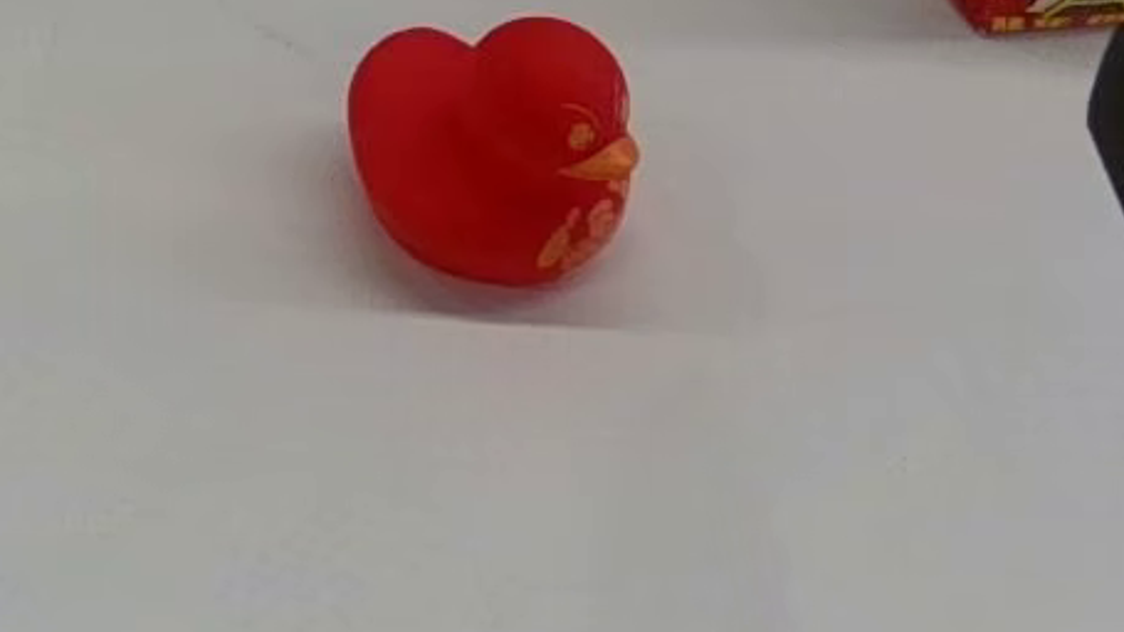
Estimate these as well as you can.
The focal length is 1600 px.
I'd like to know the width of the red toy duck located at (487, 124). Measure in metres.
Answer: Approximately 0.04 m.
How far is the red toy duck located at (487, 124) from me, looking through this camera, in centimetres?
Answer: About 24 cm from the camera.
